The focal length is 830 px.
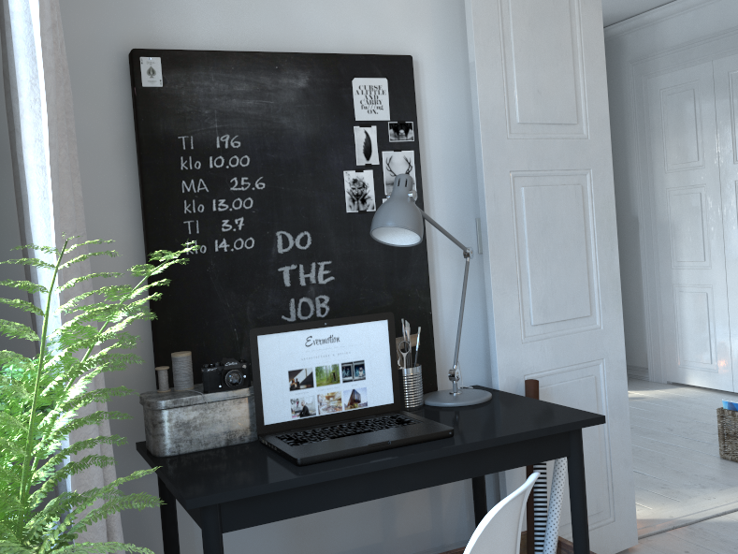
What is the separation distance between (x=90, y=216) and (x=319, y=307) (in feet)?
2.51

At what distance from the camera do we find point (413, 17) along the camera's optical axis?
114 inches

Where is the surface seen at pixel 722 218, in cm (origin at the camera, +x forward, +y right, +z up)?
(578, 245, 41)

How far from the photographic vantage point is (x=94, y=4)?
245 centimetres

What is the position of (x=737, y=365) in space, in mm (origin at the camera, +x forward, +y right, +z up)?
(5781, 2550, -611)

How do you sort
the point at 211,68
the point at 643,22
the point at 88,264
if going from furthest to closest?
the point at 643,22 → the point at 211,68 → the point at 88,264

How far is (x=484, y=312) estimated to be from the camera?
3.04 metres

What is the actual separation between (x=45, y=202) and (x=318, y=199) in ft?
3.67

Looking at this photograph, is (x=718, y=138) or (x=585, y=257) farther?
(x=718, y=138)

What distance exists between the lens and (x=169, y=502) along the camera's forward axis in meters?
2.35

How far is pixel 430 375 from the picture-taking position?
288 centimetres

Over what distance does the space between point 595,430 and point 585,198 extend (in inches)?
34.3

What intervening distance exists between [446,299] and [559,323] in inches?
17.0

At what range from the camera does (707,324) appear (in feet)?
19.6

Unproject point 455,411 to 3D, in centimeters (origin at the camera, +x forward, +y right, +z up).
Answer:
(249, 26, -40)

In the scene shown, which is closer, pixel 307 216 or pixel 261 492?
pixel 261 492

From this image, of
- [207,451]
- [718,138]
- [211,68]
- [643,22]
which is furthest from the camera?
[643,22]

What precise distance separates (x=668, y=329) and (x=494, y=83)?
408cm

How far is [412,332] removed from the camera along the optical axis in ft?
9.35

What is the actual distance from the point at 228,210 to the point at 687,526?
233 centimetres

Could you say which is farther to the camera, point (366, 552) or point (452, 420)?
point (366, 552)

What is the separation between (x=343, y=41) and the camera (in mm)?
2793

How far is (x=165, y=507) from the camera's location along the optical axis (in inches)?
92.3
